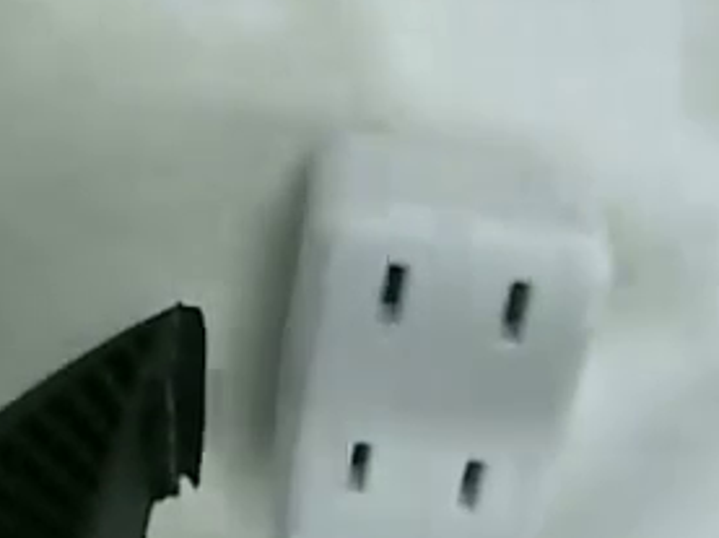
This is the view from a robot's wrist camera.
Report the point-to-point distance between the spot at pixel (x=333, y=414) and the spot at pixel (x=234, y=370). Give it in centimeters. Return JSON.

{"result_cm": 1.5}

Looking at this photo, is the spot at pixel (x=689, y=505) farther from the camera than the spot at pixel (x=216, y=1)? Return JSON.

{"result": true}

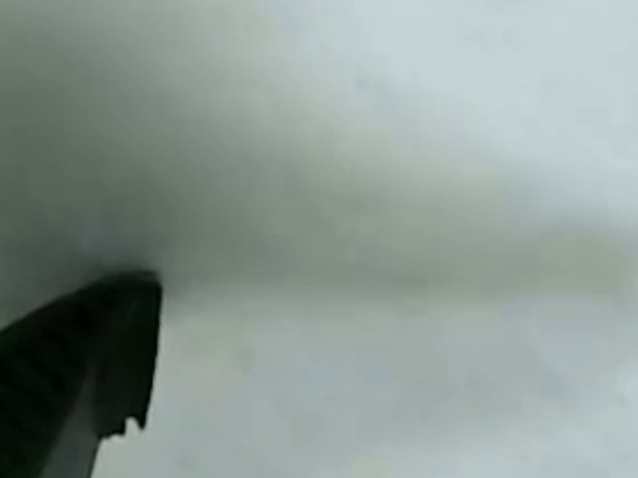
Report the point-to-point distance between the spot at pixel (x=178, y=28) and the spot at pixel (x=137, y=356). Give it in centimeters. Return JSON.

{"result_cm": 4.5}

Looking at this photo, is the spot at pixel (x=618, y=449) farther from the camera than the spot at pixel (x=445, y=23)? Return JSON.

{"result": true}

